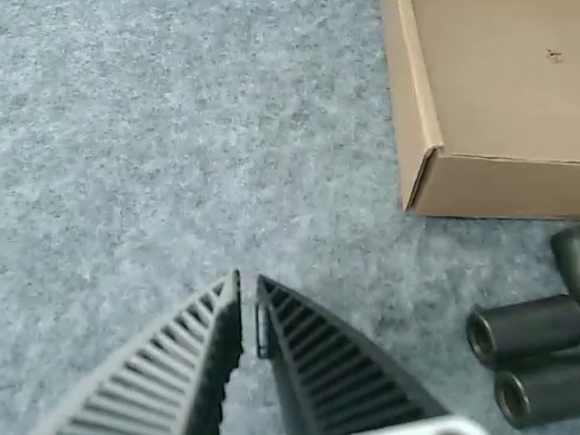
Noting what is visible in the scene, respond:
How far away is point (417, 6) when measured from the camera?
0.957 feet

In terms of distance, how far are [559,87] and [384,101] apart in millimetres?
88

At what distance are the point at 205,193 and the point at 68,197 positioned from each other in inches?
2.21

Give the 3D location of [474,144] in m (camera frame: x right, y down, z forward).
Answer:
(0.083, -0.033, 0.240)

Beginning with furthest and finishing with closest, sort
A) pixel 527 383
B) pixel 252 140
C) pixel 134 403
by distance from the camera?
pixel 252 140, pixel 527 383, pixel 134 403

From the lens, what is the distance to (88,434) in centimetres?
8.1

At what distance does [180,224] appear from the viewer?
0.22 metres

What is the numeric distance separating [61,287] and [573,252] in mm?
187

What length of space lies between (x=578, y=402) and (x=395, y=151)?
0.12m

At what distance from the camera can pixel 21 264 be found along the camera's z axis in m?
0.21

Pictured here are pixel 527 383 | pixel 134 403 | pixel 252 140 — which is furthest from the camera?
pixel 252 140

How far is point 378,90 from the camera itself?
0.26 meters

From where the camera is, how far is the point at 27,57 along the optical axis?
268 mm

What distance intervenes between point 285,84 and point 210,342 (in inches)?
7.02

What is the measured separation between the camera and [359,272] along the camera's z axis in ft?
0.67

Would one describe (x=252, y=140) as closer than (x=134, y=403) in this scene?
No

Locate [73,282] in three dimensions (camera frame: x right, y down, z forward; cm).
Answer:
(-8.2, 2.4, 20.6)

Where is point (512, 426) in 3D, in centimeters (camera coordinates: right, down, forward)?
(7.1, 6.6, 17.2)

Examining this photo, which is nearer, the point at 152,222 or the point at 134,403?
the point at 134,403

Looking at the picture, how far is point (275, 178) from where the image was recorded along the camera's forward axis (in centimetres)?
22.9

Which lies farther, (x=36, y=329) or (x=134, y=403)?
(x=36, y=329)

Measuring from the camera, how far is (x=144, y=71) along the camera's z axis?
0.26 meters

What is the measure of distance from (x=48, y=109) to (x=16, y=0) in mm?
86
